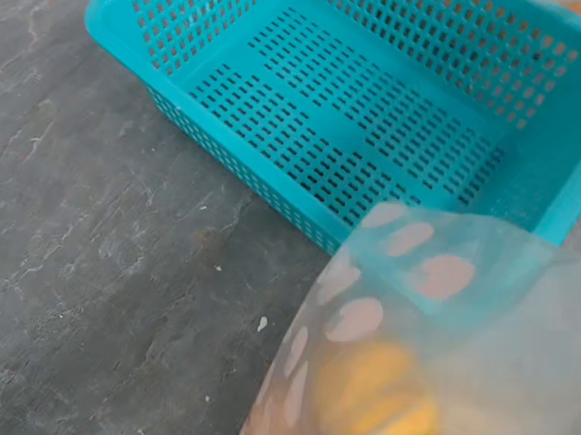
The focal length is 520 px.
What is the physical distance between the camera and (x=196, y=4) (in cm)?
45.0

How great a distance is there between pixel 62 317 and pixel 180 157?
157 mm

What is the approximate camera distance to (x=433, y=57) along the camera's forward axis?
1.579 ft

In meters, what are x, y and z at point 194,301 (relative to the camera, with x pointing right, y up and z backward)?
(-0.075, -0.060, -0.390)

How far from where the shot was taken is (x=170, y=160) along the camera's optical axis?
442mm

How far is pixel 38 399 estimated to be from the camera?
349 millimetres

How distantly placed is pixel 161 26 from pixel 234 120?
3.87 inches

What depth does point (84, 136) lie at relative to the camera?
445 mm

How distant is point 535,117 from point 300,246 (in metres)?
0.23

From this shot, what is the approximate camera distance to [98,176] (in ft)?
1.41

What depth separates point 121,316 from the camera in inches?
14.94

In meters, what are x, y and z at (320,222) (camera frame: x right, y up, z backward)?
(0.016, -0.003, -0.312)

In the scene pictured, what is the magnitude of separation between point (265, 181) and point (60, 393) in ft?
0.67

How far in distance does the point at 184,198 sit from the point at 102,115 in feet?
0.37

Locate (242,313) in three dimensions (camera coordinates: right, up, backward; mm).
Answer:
(-38, -68, -390)

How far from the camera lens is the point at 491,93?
1.532ft

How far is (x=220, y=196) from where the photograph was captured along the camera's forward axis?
16.99 inches

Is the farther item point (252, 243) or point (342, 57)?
point (342, 57)

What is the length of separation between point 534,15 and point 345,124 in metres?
0.17
